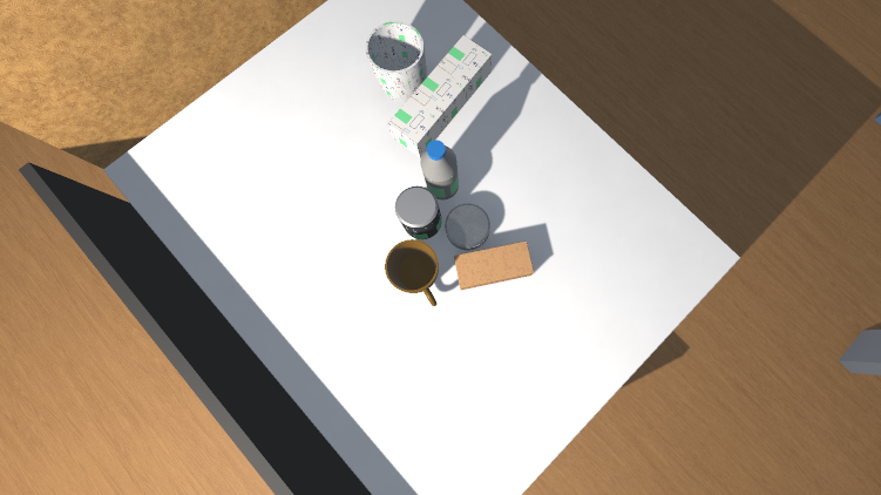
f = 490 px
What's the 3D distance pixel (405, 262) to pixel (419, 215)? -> 5.1 inches
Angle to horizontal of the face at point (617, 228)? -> 0 deg
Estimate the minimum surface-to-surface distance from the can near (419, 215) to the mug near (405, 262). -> 0.7 inches
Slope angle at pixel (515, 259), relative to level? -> 0 deg
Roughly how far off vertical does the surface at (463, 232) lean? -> 90 deg
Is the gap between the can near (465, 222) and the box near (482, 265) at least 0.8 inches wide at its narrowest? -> nope
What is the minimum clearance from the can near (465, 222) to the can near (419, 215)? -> 0.3 inches
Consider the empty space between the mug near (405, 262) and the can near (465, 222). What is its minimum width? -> 1.7 inches
